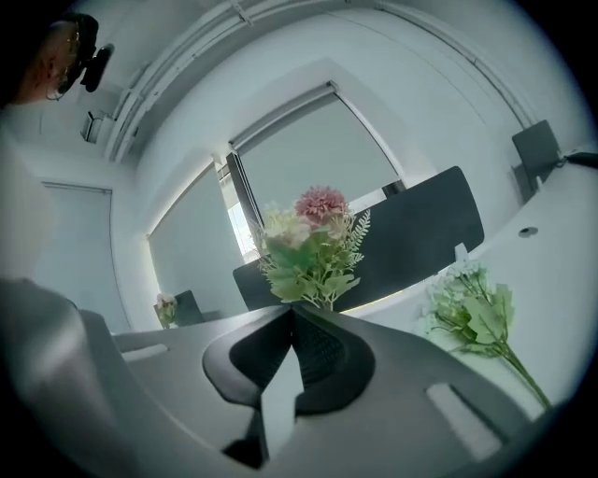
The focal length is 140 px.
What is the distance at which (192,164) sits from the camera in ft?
2.400

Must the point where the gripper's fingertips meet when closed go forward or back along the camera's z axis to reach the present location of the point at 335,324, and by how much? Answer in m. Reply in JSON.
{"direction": "back", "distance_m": 0.033}

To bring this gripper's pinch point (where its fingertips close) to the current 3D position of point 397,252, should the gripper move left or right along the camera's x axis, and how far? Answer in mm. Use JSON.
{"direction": "right", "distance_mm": 253}

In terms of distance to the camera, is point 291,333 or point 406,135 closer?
point 291,333

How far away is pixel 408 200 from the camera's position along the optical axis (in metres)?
0.286

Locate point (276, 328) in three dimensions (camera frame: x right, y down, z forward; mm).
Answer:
(-14, 62, 85)

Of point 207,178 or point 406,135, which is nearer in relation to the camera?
point 406,135

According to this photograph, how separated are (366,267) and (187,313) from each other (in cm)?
88.4

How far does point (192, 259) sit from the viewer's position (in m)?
0.817

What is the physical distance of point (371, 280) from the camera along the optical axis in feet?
1.070

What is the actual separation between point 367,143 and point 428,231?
19.68 inches

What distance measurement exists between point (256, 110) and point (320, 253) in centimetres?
87.7

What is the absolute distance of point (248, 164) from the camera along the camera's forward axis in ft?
2.401

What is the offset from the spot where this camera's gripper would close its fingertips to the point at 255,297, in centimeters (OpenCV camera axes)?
(-13.1, 15.0, 32.9)

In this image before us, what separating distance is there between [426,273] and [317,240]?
0.350 meters

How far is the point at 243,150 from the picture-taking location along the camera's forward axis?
0.740m

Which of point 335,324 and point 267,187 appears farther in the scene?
point 267,187

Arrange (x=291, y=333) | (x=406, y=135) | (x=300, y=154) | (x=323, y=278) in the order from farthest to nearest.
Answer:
(x=300, y=154) → (x=406, y=135) → (x=323, y=278) → (x=291, y=333)

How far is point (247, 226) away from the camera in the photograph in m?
0.785

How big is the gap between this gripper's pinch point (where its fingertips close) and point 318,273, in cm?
5.4

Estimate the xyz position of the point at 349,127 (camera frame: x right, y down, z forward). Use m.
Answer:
(0.256, -0.530, 0.566)

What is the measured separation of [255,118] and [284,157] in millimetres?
321

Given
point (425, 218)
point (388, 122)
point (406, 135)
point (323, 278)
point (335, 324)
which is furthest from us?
point (388, 122)

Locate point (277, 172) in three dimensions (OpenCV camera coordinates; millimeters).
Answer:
(-103, -325, 680)

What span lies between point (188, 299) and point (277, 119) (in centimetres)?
108.2

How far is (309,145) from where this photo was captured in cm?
62.7

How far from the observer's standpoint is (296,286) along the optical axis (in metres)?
0.153
